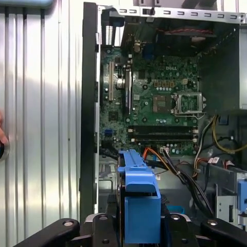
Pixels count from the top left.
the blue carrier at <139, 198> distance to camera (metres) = 0.12
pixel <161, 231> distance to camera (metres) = 0.12
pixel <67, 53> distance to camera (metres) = 0.48
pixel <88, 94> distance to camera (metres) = 0.30
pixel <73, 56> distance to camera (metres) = 0.48
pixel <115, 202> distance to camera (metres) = 0.14
